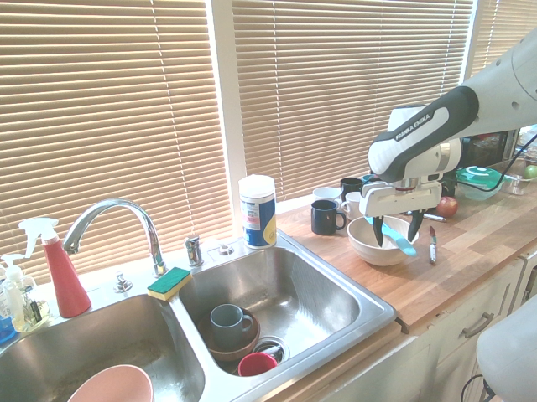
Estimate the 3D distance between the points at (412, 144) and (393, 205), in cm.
26.7
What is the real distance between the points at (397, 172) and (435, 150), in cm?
8.5
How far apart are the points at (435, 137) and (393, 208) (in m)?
0.312
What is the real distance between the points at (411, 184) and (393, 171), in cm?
16.2
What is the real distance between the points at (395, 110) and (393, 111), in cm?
1.1
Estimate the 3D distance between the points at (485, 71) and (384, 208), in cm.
39.0
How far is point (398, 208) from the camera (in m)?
0.800
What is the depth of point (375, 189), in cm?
77.0
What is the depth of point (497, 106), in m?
0.442
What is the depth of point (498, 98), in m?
0.438
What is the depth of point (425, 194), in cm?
79.7
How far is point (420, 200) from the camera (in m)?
0.802
